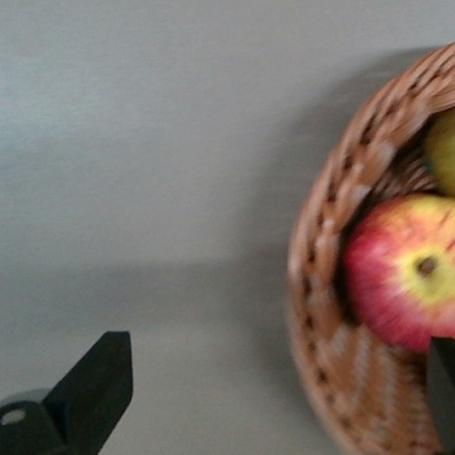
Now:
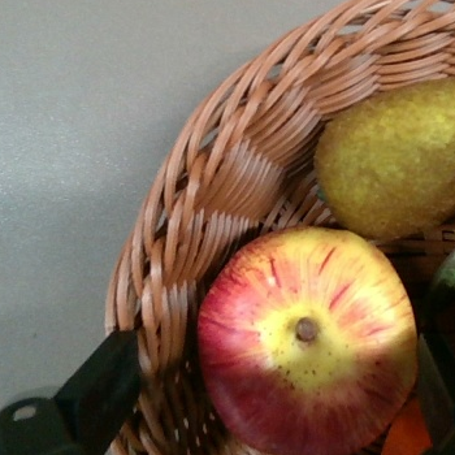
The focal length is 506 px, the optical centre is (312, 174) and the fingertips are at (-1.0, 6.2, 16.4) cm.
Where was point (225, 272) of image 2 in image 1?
[368, 225]
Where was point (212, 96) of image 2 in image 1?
[368, 105]
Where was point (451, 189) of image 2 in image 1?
out of view
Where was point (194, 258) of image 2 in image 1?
[345, 214]
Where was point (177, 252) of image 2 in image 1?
[341, 211]
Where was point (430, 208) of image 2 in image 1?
out of view
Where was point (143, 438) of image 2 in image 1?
[313, 330]
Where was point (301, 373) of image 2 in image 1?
[424, 292]
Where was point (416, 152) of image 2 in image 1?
out of view
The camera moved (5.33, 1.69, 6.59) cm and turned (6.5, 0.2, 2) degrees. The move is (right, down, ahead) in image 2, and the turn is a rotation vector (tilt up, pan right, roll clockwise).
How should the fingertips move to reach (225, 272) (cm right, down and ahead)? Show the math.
In image 1: (368, 225)
Lens distortion: small
With the camera's turn undone = (368, 225) rotated by (-6.5, -0.2, -2) degrees = (370, 282)
Parallax in x = 370 - 225 = 145 px
Pixels from centre = 370 - 312 = 58 px
Depth = (focal length * move right - pixels from centre * move ahead) / parallax = (506 * 5.33 - 58 * 6.59) / 145 = (2696.98 - 382.22) / 145 = 2314.76 / 145 = 16.0 cm
Right of the camera = (x - centre x) * depth / focal length = (225 - 312) * 16.0 / 506 = -2.8 cm
Down from the camera = (y - centre y) * depth / focal length = (272 - 174) * 16.0 / 506 = 3.1 cm
From the fingertips = (right, down, depth) - fingertips = (-2.8, 3.1, 16.0) - (-1.0, 6.2, 16.4) = (-1.8, -3.1, -0.4) cm
Between the fingers? no
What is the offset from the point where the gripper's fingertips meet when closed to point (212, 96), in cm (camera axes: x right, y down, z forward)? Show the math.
In image 1: (368, 105)
Lens distortion: small
With the camera's turn undone = (368, 105) rotated by (-6.5, -0.2, -2) degrees = (364, 161)
Parallax in x = 364 - 212 = 152 px
Pixels from centre = 364 - 312 = 52 px
Depth = (focal length * move right - pixels from centre * move ahead) / parallax = (506 * 5.33 - 52 * 6.59) / 152 = (2696.98 - 342.68) / 152 = 2354.3 / 152 = 15.5 cm
Right of the camera = (x - centre x) * depth / focal length = (212 - 312) * 15.5 / 506 = -3.1 cm
Down from the camera = (y - centre y) * depth / focal length = (96 - 174) * 15.5 / 506 = -2.4 cm
From the fingertips = (right, down, depth) - fingertips = (-3.1, -2.4, 15.5) - (-1.0, 6.2, 16.4) = (-2.1, -8.6, -0.9) cm
Between the fingers? no
